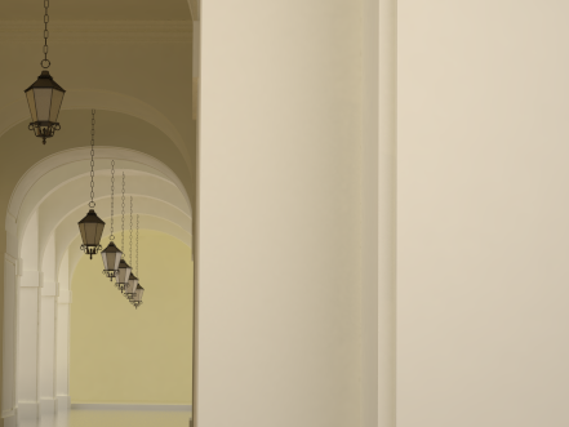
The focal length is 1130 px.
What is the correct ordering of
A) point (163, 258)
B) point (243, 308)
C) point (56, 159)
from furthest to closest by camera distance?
point (163, 258) > point (56, 159) > point (243, 308)

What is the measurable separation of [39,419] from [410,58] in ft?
88.0

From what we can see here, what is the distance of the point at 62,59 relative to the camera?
1713 centimetres

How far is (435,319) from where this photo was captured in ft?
11.5

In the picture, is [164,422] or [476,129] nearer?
[476,129]

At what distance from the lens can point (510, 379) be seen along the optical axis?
11.5ft

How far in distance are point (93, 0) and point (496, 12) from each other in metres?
13.2

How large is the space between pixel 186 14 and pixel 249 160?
524 inches

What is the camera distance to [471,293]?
3528mm

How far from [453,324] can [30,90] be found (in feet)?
34.7

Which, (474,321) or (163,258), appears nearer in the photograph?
(474,321)

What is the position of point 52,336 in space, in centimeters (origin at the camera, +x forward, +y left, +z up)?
(3358, 702, -369)

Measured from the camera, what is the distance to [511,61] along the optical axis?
3.64 meters

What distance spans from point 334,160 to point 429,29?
573 millimetres

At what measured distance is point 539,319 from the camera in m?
3.53

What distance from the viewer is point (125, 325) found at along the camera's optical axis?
42982 mm

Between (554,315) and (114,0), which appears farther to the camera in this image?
(114,0)

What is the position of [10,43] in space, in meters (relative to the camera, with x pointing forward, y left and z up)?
(17.10, 4.15, 2.59)

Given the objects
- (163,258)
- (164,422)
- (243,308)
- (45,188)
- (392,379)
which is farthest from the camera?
(163,258)

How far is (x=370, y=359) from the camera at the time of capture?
12.0 feet

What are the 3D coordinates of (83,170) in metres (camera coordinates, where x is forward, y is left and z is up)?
(26.70, 4.78, 1.02)

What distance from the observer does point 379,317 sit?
3532 millimetres

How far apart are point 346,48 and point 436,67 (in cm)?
49
